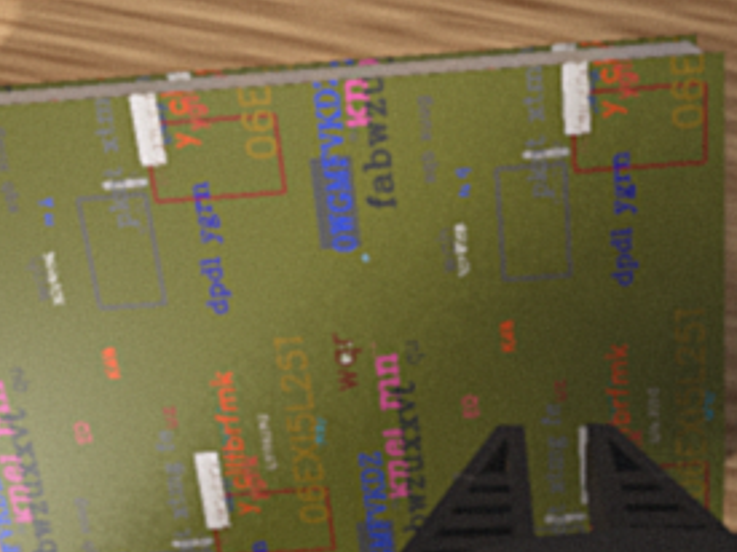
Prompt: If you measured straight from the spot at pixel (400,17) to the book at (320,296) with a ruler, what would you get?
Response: Around 0.066 m

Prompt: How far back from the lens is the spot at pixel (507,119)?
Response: Around 0.209 m

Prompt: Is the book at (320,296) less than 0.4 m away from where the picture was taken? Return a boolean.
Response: True

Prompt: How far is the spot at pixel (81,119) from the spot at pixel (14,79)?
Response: Around 0.038 m

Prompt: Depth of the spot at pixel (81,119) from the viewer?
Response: Around 0.218 m

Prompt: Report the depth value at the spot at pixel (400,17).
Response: Around 0.231 m

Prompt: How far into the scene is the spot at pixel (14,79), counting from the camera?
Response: Around 0.246 m

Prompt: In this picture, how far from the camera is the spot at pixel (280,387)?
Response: Around 0.236 m

